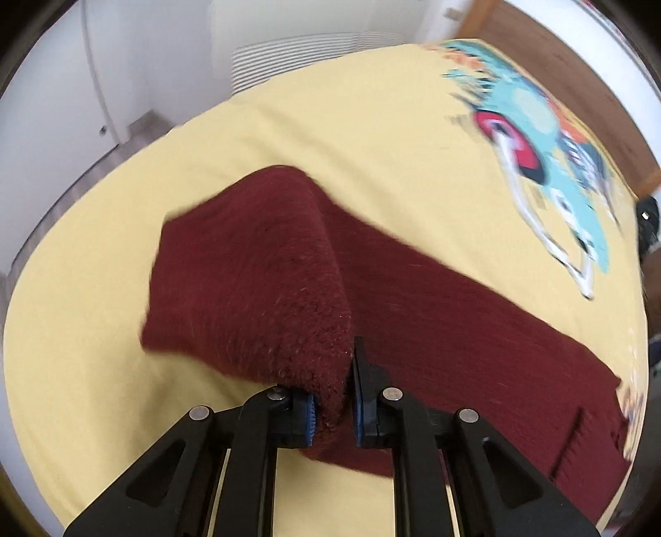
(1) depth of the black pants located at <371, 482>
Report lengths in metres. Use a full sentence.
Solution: I can't tell, because I don't see any black pants.
(2) Give me the range from the camera to the yellow bedcover located at <372, 136>. Report lengths in metres. Use a full sentence.
Solution: The yellow bedcover located at <372, 136> has a depth from the camera of 0.267m.
